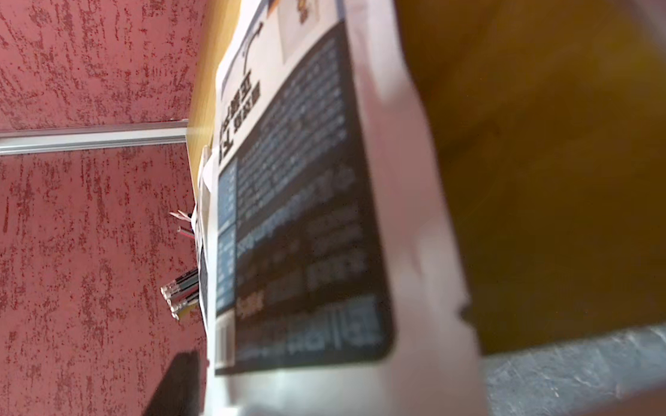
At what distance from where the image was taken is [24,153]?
0.671 m

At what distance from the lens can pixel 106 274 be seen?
0.698 meters

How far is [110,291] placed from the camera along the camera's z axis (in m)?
0.696

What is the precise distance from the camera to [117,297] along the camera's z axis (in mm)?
699

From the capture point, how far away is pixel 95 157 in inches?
28.82

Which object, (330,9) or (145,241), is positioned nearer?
(330,9)

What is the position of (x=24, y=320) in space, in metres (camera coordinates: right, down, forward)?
(-0.526, 0.185, 0.624)

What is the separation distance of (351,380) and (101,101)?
0.742m

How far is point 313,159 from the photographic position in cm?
7.9

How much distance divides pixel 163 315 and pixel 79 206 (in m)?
0.253

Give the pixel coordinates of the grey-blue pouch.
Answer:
[300,193]

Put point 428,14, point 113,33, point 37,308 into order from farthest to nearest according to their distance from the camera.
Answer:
point 37,308 → point 113,33 → point 428,14

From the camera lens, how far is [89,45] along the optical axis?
0.506 metres

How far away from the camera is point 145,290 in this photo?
725 millimetres

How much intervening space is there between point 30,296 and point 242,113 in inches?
29.53

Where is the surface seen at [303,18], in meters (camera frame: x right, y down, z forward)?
(-0.007, -0.039, 0.085)

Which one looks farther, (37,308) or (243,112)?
(37,308)

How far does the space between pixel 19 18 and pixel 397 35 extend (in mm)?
571
